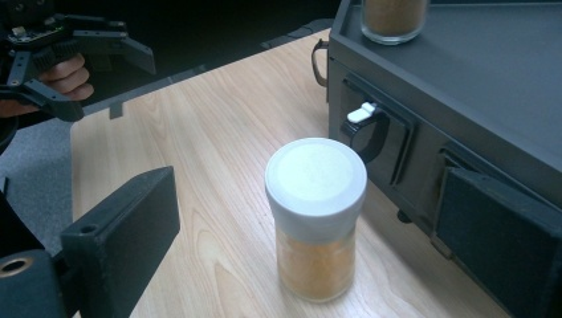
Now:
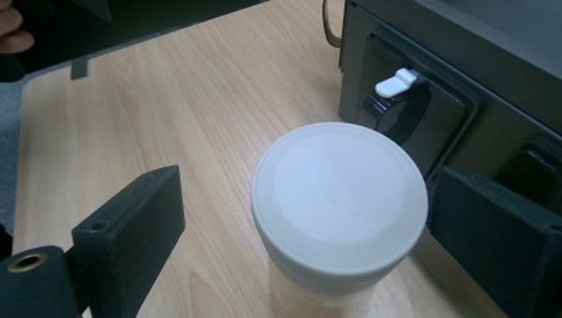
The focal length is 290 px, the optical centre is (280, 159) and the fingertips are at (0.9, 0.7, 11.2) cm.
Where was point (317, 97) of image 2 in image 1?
[311, 125]
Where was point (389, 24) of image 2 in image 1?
[355, 72]
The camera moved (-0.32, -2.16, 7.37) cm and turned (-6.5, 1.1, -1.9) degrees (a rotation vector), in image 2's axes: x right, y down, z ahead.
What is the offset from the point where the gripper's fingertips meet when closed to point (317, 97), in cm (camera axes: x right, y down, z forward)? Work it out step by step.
Same point in image 1: (311, 125)
Lens distortion: small
Corrected for the turn = (311, 125) rotated by (6.5, -1.1, 1.9) degrees = (308, 92)
Shift in x = 308 - 317 = -9 px, too small to triangulate
Depth ≈ 35.2 cm
Right of the camera = (x - centre x) × depth / focal length = (317 - 280) × 35.2 / 290 = 4.5 cm
Down from the camera = (y - centre y) × depth / focal length = (97 - 159) × 35.2 / 290 = -7.5 cm
Offset = (right, down, depth) - fingertips = (4.5, -7.5, 35.2) - (0.9, 0.7, 11.2) = (3.6, -8.2, 24.0) cm
Is that point where the fingertips would close? no
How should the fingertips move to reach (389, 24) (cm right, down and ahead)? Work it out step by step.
Same point in image 1: (355, 72)
Lens distortion: small
Corrected for the turn = (355, 72) rotated by (6.5, -1.1, 1.9) degrees = (356, 38)
Shift in x = 356 - 389 = -33 px
Pixels from centre = 356 - 280 = 76 px
Depth = (focal length × move right - pixels from centre × move ahead) / shift = (290 × (-0.32) - 76 × 7.37) / (-33) = (-92.8 - 560.12) / (-33) = -652.92 / (-33) = 19.8 cm
Right of the camera = (x - centre x) × depth / focal length = (389 - 280) × 19.8 / 290 = 7.4 cm
Down from the camera = (y - centre y) × depth / focal length = (24 - 159) × 19.8 / 290 = -9.2 cm
Offset = (right, down, depth) - fingertips = (7.4, -9.2, 19.8) - (0.9, 0.7, 11.2) = (6.5, -9.9, 8.6) cm
Is that point where the fingertips would close? no
